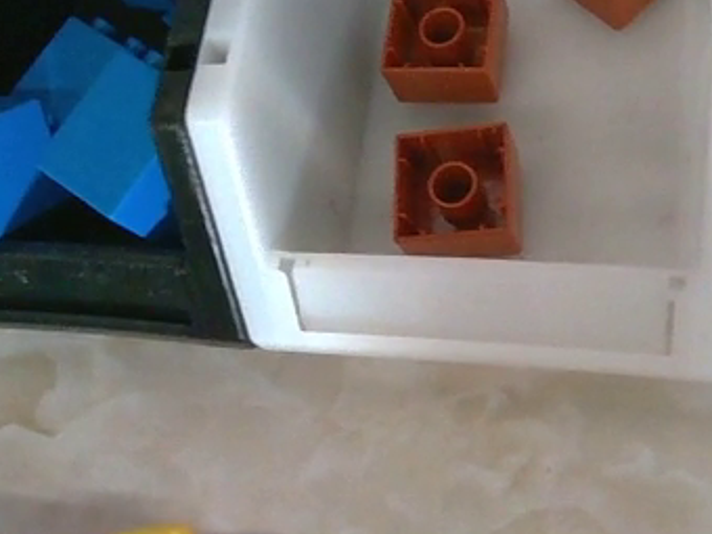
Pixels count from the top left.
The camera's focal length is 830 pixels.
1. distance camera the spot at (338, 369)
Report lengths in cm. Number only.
24.3
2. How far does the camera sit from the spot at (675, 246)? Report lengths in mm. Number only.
216
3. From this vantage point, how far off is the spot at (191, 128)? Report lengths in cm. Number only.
18.7
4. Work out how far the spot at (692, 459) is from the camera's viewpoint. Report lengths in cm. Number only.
20.1
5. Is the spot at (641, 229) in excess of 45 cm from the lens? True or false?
false
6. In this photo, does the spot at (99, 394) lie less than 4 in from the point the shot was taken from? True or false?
false
